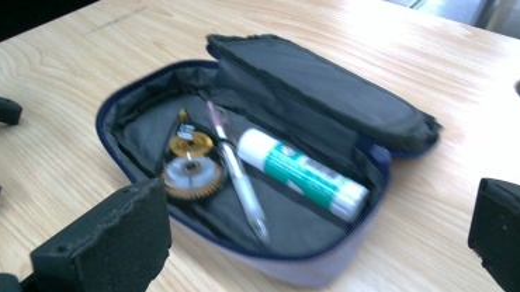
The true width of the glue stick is 2.3 cm.
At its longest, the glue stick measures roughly 9.9 cm.
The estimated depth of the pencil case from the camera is 23.6 cm.
